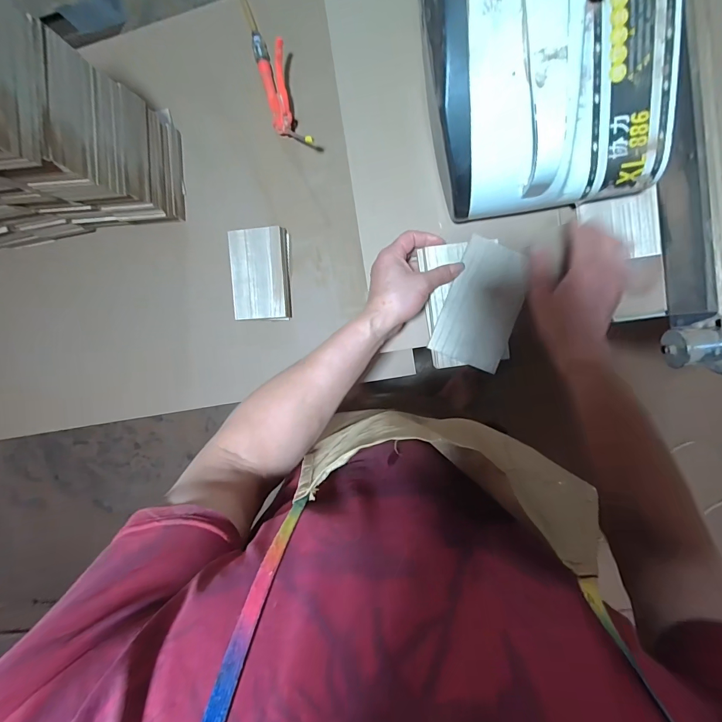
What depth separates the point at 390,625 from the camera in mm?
165

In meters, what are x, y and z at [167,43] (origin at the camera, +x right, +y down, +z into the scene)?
(-0.341, -0.560, 0.658)

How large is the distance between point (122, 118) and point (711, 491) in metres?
2.09

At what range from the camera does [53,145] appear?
0.47 metres

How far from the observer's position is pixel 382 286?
43.6 cm

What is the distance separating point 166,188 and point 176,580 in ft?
2.25

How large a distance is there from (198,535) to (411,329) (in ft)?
1.22

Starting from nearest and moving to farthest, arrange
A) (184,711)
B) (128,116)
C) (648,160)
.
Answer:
(184,711) < (648,160) < (128,116)

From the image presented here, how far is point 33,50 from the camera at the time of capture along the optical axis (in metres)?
0.44

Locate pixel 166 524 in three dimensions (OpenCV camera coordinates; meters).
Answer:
(-0.132, 0.111, 0.249)

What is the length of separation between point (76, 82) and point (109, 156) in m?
0.09

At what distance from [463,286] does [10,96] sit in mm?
561

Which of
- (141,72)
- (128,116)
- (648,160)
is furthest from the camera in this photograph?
(141,72)

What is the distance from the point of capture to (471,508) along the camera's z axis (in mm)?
267

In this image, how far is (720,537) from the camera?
1355mm

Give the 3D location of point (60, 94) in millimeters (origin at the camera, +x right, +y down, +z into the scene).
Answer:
(-381, -339, 475)

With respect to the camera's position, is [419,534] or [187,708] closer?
[187,708]

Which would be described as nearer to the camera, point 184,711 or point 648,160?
point 184,711

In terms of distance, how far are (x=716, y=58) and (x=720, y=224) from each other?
17.5 centimetres

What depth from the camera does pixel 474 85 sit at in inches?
14.33

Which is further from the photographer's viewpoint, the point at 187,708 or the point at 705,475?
the point at 705,475

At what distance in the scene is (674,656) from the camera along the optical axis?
0.826ft

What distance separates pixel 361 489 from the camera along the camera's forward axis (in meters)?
0.28
